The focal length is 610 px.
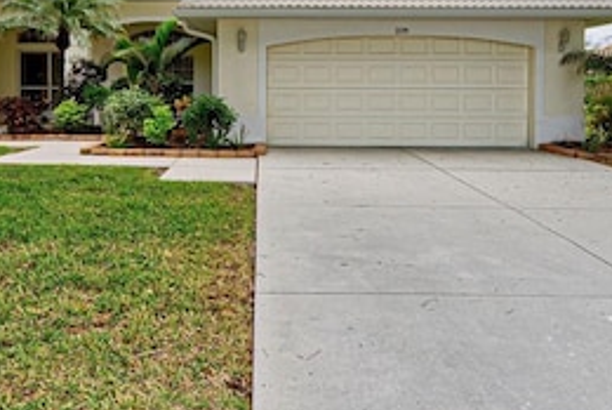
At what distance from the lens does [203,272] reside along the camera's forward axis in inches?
171

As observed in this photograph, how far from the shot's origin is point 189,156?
400 inches

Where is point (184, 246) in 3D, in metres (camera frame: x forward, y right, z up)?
(4.92, -0.99, -0.29)

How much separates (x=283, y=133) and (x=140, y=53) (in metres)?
3.35

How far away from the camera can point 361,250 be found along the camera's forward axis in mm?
5031

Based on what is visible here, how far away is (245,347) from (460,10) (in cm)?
922

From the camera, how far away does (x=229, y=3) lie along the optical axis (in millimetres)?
10395

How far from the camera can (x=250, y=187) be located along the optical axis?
7563 mm

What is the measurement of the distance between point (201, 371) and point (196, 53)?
1323cm

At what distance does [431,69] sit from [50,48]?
1048cm

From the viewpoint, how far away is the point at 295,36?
36.7 feet

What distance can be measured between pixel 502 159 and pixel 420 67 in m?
2.38

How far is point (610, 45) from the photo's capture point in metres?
11.2

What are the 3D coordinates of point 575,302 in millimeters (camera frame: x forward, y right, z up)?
(4098, 1625, -542)

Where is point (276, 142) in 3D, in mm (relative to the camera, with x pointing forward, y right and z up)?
(11813, -624, 1299)

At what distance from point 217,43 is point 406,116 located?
3892 mm

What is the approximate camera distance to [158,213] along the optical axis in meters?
5.97

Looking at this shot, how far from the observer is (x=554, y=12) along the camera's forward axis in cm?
1088
